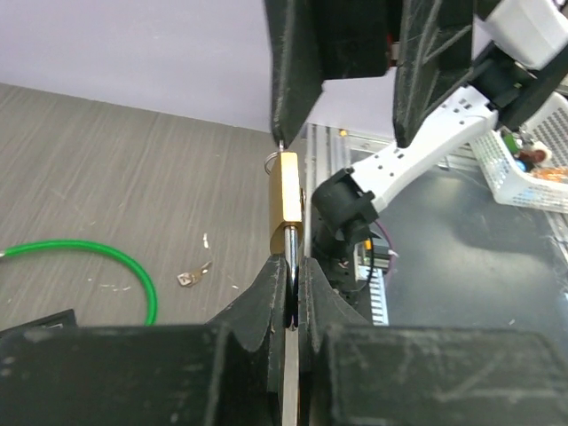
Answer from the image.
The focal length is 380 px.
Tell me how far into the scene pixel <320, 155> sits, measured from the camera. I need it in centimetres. Around 76.2 cm.
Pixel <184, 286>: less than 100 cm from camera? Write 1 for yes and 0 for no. 1
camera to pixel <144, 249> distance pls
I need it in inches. Roughly 22.2 in from the viewpoint.
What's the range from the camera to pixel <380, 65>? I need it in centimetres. It's 21.3 cm away.
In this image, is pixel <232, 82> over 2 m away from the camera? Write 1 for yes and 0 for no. 0
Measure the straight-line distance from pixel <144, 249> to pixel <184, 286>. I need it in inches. Roughly 3.3 in.
